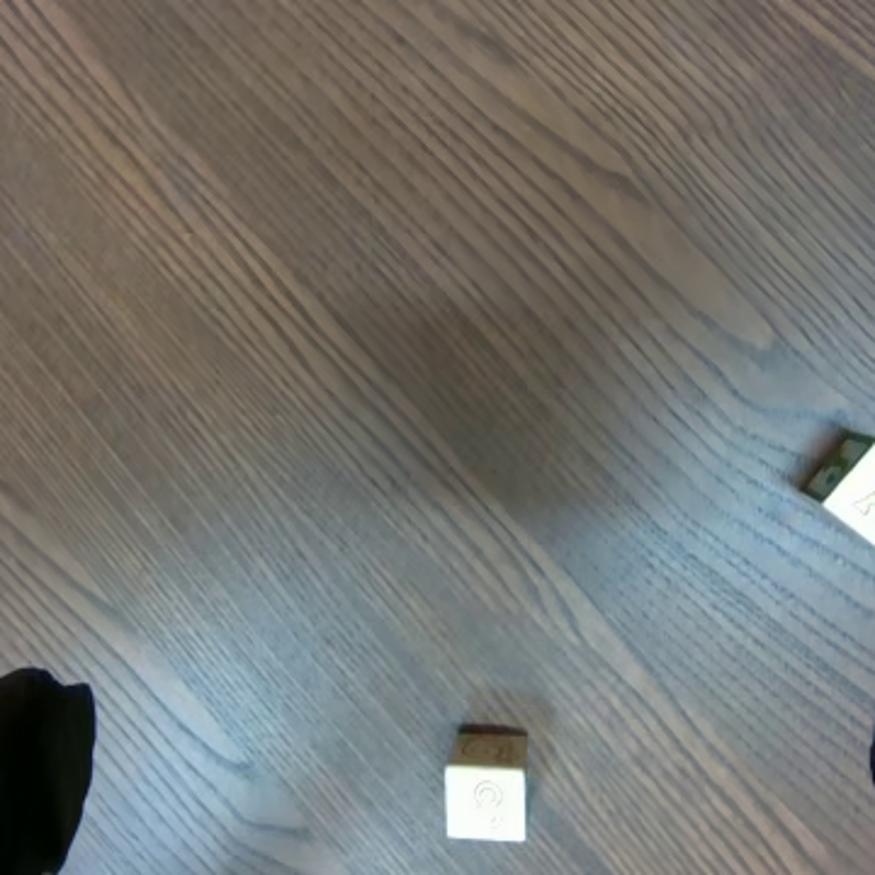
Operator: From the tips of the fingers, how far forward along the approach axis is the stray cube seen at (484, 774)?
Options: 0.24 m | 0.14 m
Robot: 0.14 m
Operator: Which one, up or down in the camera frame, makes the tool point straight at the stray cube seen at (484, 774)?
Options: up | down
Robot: down
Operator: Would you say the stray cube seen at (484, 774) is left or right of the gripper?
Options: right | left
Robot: right
